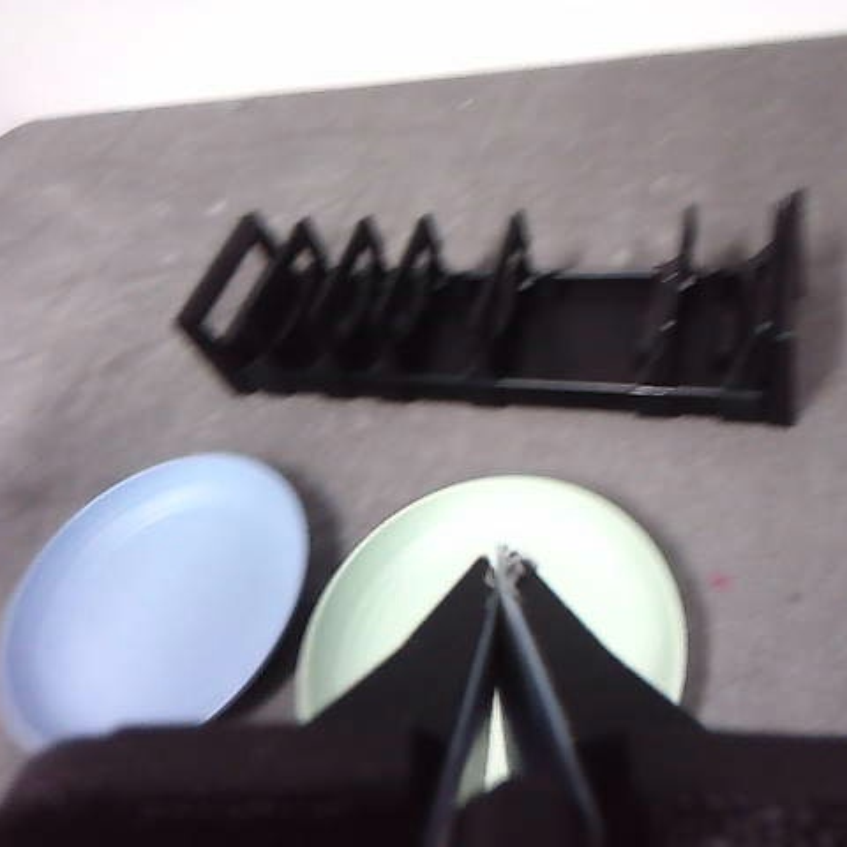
Query: Suppose a toy car drives from the blue plate at (154,604) straight to the photo's left side. Does it have to cross the middle of the photo?
Result: no
Query: If the camera turned toward the blue plate at (154,604) and badly overshot, from which edge of the view would the blue plate at (154,604) leave, right or left?
Result: right
